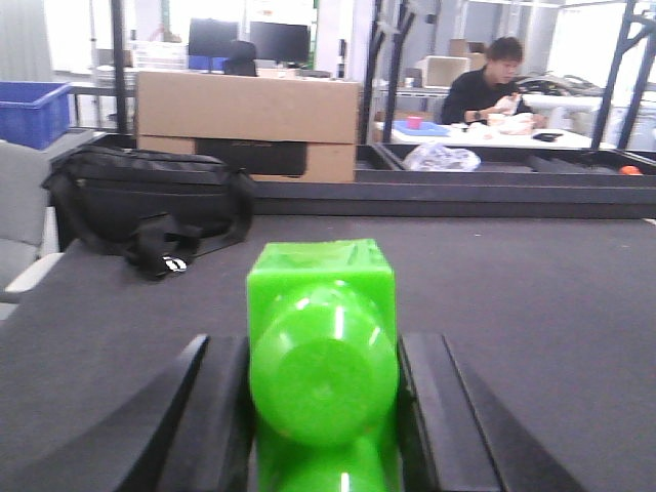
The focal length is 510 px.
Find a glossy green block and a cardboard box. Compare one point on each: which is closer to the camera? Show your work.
Glossy green block: pixel (322, 313), depth: about 9.2 cm
Cardboard box: pixel (297, 125), depth: about 104.1 cm
Depths: 9.2 < 104.1
Answer: glossy green block
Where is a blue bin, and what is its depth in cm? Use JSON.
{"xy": [35, 117], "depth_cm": 146.1}
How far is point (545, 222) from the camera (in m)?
1.128
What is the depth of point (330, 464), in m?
0.090
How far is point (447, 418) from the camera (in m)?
0.082
